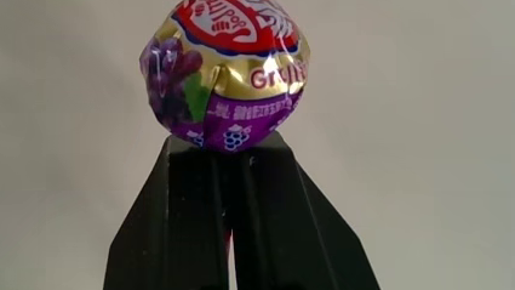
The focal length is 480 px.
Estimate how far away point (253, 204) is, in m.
0.071
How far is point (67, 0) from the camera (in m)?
0.144
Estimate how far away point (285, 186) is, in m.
0.074
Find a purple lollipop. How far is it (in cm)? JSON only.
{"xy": [228, 69], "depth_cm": 7.2}
